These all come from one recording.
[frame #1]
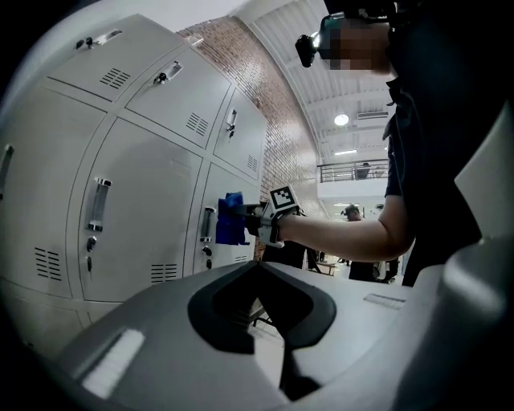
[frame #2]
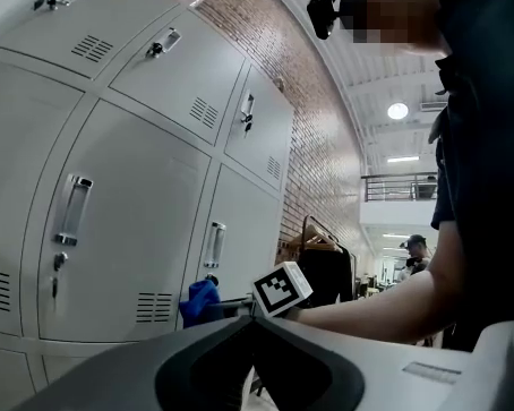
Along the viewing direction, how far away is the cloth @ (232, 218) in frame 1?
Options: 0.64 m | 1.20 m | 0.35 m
0.35 m

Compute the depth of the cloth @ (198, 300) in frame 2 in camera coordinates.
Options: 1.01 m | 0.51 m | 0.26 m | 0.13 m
0.26 m

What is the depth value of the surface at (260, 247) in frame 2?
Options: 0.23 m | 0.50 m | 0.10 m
0.50 m

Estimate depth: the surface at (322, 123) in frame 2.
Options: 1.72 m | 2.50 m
2.50 m

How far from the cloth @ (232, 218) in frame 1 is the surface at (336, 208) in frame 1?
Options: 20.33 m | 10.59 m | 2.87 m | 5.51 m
5.51 m

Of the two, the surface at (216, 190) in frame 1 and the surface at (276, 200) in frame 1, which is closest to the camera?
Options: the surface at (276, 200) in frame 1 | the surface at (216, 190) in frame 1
the surface at (276, 200) in frame 1

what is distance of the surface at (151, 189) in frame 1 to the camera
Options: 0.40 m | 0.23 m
0.23 m

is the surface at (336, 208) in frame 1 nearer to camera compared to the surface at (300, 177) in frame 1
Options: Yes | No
No

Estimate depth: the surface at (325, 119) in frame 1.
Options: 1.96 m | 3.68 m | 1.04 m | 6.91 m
3.68 m

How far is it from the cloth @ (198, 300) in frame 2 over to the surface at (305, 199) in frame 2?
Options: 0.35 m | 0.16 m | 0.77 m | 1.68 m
1.68 m

